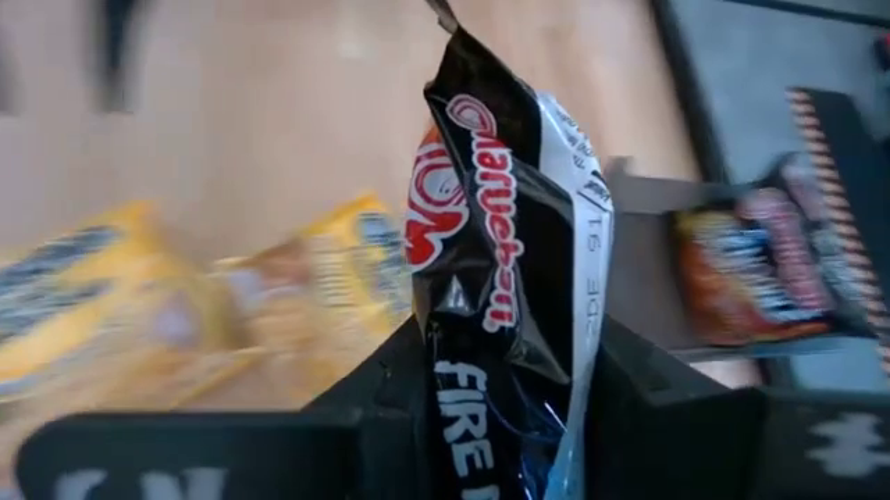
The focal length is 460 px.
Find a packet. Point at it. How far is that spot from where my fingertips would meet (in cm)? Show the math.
Where the fingertips would meet: at (486, 329), depth ≈ 10.9 cm
Packet: at (508, 224), depth ≈ 7.2 cm
Forward = object depth - fingertip depth = 7.2 - 10.9 = -3.7 cm
Right of the fingertips ≈ 0.0 cm
Down from the fingertips ≈ -2.3 cm
Total distance = √(forward² + right² + down²) = √((-3.7)² + 0.0² + (-2.3)²) = 4.4 cm
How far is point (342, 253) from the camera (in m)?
0.264
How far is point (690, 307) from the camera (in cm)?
37.7
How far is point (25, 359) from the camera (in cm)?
22.1
